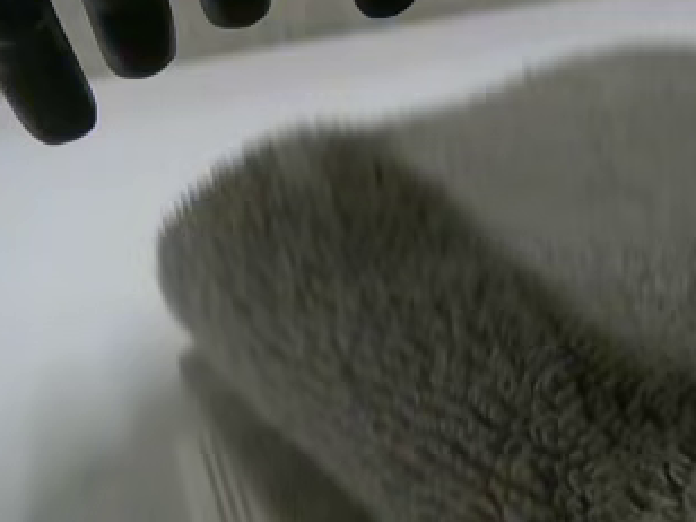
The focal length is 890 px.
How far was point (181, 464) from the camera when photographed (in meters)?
0.33

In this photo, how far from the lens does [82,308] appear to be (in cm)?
42.5

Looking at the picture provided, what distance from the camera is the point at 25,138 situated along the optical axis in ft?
1.94

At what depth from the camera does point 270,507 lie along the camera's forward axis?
309 millimetres

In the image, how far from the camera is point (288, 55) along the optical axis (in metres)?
0.68

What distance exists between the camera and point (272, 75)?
64.9cm

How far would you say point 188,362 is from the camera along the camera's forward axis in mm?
383

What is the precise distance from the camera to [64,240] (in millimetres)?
479

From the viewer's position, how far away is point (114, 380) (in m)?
0.38
